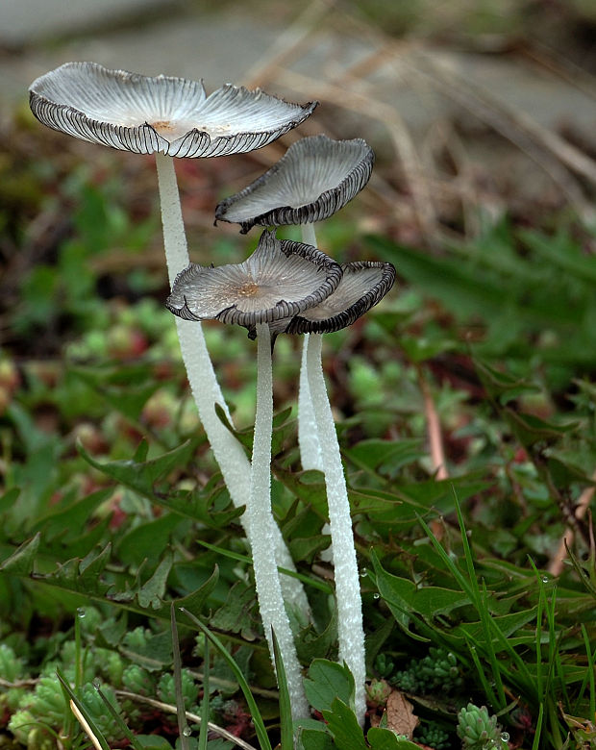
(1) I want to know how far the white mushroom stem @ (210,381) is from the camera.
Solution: Approximately 9.5 in
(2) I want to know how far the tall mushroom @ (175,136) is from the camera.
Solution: Approximately 8.9 in
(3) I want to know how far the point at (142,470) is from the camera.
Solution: Approximately 10.0 in
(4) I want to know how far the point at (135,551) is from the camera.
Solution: Approximately 10.6 in
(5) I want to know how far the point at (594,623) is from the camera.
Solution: Approximately 9.6 in
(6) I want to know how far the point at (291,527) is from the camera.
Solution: Approximately 9.9 in
